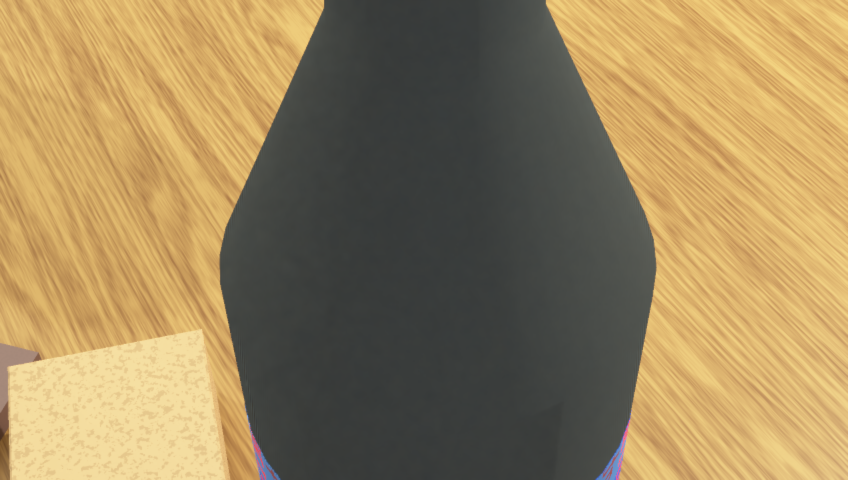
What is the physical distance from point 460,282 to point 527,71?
32 millimetres

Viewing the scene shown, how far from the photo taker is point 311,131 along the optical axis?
0.182 m

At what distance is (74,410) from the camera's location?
37.9cm

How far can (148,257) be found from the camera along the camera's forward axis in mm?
467

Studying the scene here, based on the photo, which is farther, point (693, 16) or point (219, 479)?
point (693, 16)

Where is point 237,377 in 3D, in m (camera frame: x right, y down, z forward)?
(-0.064, 0.047, 0.429)

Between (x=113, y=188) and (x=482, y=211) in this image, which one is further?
(x=113, y=188)

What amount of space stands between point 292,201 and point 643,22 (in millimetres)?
400

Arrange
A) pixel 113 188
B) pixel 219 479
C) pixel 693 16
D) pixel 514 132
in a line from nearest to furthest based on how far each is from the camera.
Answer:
pixel 514 132 < pixel 219 479 < pixel 113 188 < pixel 693 16

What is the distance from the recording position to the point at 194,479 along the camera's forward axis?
36.2 cm

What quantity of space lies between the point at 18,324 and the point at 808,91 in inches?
13.04

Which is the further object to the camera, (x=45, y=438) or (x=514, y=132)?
(x=45, y=438)

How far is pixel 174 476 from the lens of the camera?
362 mm

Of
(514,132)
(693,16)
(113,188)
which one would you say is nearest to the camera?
(514,132)

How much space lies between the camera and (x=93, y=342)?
440 mm

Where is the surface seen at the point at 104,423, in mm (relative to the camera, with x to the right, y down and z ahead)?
(-96, 55, 375)

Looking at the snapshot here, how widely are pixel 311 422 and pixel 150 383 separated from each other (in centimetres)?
19.6

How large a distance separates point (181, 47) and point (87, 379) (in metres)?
0.209

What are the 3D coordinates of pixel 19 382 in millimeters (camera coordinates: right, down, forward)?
(-126, 44, 386)

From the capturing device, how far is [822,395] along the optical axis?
0.420 meters

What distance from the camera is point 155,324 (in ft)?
1.460

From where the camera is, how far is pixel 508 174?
17.7 cm
